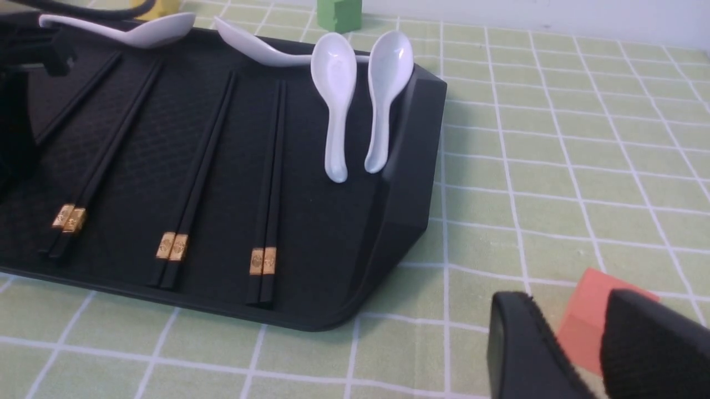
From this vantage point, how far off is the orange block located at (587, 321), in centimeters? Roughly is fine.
The orange block located at (587, 321) sits 28 centimeters from the camera.
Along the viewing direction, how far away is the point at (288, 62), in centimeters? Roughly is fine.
The point at (288, 62) appears at a camera distance of 50 centimeters.
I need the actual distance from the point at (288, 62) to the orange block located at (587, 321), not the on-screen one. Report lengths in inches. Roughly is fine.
The point at (288, 62) and the orange block located at (587, 321) sit about 14 inches from each other.
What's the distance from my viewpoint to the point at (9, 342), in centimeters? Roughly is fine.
The distance from the camera to the point at (9, 342) is 28 centimeters.
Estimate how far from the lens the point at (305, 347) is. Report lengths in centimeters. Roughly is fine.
The depth of the point at (305, 347) is 28 centimeters.
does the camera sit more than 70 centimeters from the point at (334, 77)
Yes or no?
No
